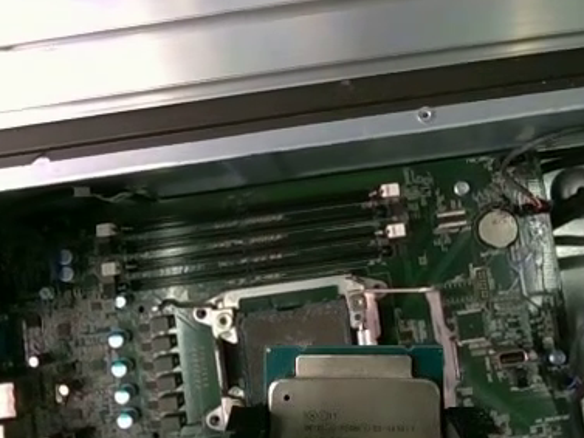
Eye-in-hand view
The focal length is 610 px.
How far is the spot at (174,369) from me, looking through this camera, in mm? 326mm.
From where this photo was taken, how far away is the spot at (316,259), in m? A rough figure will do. 0.33m.
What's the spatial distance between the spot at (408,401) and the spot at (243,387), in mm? 184mm.
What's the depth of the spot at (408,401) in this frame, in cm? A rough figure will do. 15cm.
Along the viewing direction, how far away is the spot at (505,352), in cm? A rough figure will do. 32cm.
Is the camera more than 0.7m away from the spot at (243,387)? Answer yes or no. No.
